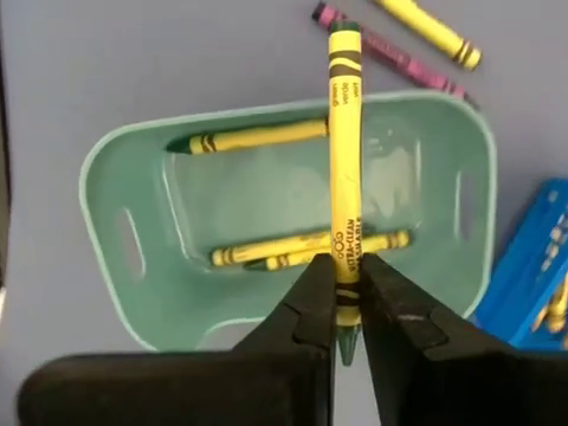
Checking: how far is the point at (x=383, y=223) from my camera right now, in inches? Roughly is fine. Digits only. 8
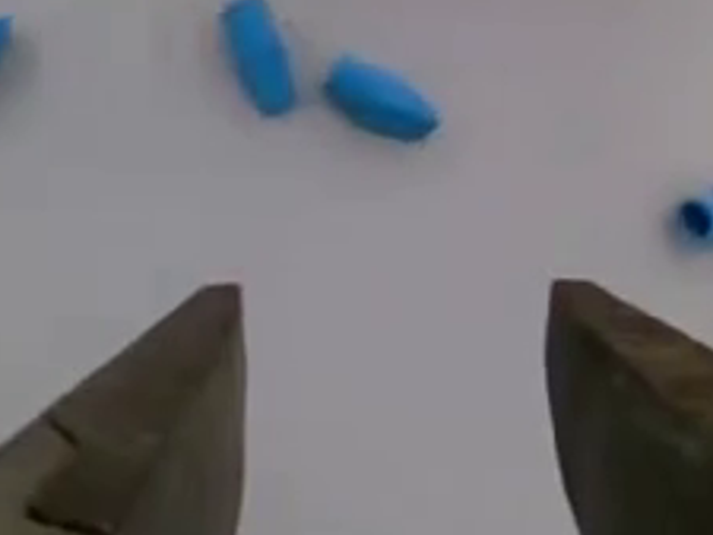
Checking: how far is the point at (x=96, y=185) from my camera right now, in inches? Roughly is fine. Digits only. 8
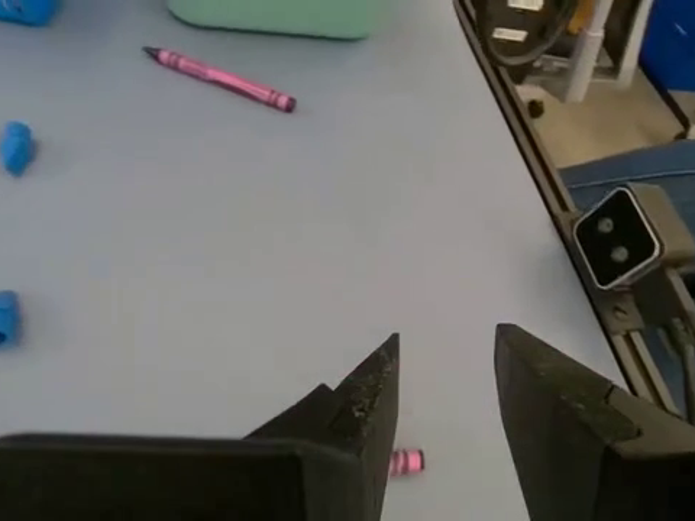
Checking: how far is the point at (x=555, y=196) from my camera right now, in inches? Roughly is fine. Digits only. 12
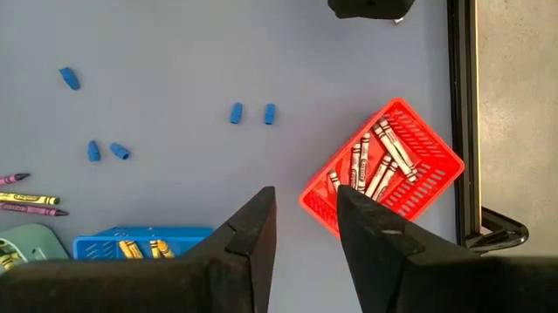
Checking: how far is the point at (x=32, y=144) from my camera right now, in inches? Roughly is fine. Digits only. 13
